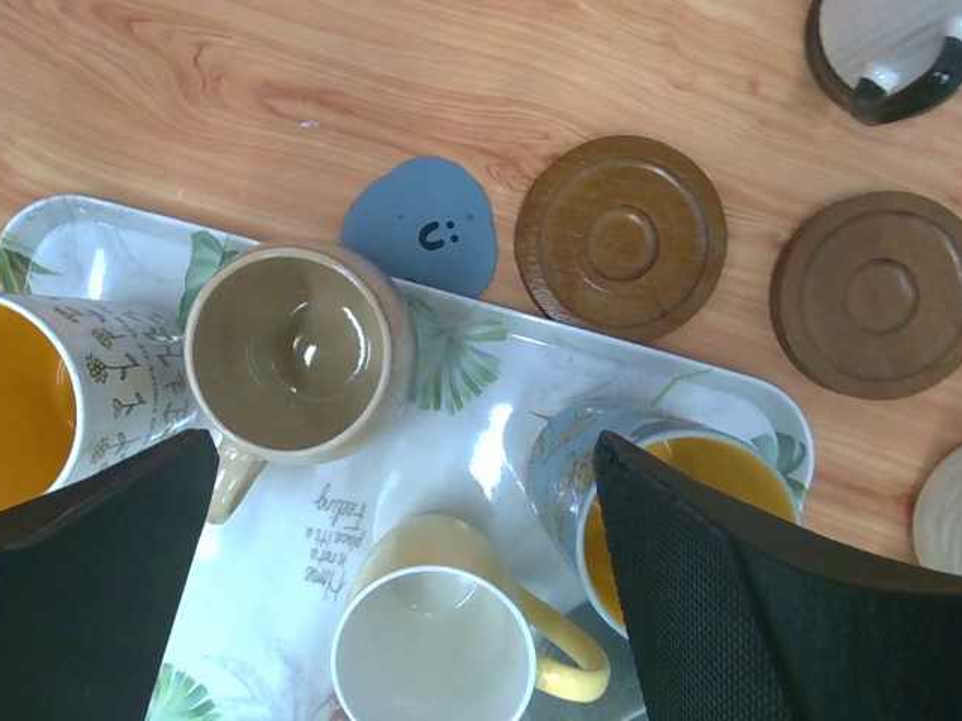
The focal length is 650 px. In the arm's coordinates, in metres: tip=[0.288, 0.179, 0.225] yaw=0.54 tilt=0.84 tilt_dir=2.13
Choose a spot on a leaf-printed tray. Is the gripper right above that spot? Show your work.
Leaf-printed tray: pixel (510, 364)
Going straight down, the gripper lands at: (423, 384)
Offset right in the image ≈ 0.046 m
Offset up in the image ≈ 0.011 m
Image right, in the arm's axes = (cos(yaw), sin(yaw)) = (cos(0.54), sin(0.54)) = (0.858, 0.514)
Image up, in the arm's axes = (-sin(yaw), cos(yaw)) = (-0.514, 0.858)
Move = offset right × image right + offset up × image up = 0.046 × (0.858, 0.514) + 0.011 × (-0.514, 0.858) = (0.034, 0.033) m
Goal = tip + move = (0.288, 0.179) + (0.034, 0.033) = (0.322, 0.212) m
Distance to move = √(0.034² + 0.033²) = 0.047 m
Lined up (within 0.02 m)? 0.047 ≥ 0.02, so no
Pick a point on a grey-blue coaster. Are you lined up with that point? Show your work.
Grey-blue coaster: pixel (417, 229)
Going straight down, the gripper lands at: (423, 384)
Offset right in the image ≈ -0.004 m
Offset up in the image ≈ 0.083 m
Image right, in the arm's axes = (cos(yaw), sin(yaw)) = (cos(0.54), sin(0.54)) = (0.858, 0.514)
Image up, in the arm's axes = (-sin(yaw), cos(yaw)) = (-0.514, 0.858)
Move = offset right × image right + offset up × image up = -0.004 × (0.858, 0.514) + 0.083 × (-0.514, 0.858) = (-0.046, 0.069) m
Goal = tip + move = (0.288, 0.179) + (-0.046, 0.069) = (0.242, 0.248) m
Distance to move = √((-0.046)² + 0.069²) = 0.083 m
Lined up (within 0.02 m)? 0.083 ≥ 0.02, so no
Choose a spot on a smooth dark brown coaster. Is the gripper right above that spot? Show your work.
Smooth dark brown coaster: pixel (881, 271)
Going straight down, the gripper lands at: (423, 384)
Offset right in the image ≈ 0.242 m
Offset up in the image ≈ 0.060 m
Image right, in the arm's axes = (cos(yaw), sin(yaw)) = (cos(0.54), sin(0.54)) = (0.858, 0.514)
Image up, in the arm's axes = (-sin(yaw), cos(yaw)) = (-0.514, 0.858)
Move = offset right × image right + offset up × image up = 0.242 × (0.858, 0.514) + 0.060 × (-0.514, 0.858) = (0.177, 0.176) m
Goal = tip + move = (0.288, 0.179) + (0.177, 0.176) = (0.465, 0.355) m
Distance to move = √(0.177² + 0.176²) = 0.250 m
Lined up (within 0.02 m)? 0.250 ≥ 0.02, so no
